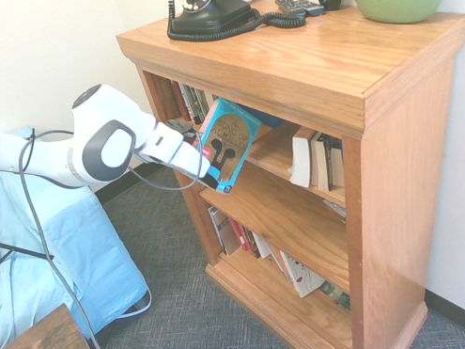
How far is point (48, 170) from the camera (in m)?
0.670
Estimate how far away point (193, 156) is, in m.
0.726
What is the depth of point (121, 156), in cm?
64.8
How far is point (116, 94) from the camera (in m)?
0.675
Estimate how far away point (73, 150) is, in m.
0.632
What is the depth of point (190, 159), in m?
0.723
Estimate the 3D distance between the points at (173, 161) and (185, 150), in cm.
3.0
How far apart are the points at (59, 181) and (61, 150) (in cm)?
6.2
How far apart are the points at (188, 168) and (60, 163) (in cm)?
22.4
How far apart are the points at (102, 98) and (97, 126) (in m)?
0.052
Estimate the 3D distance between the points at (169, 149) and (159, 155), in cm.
2.4
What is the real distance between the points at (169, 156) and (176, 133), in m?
0.049
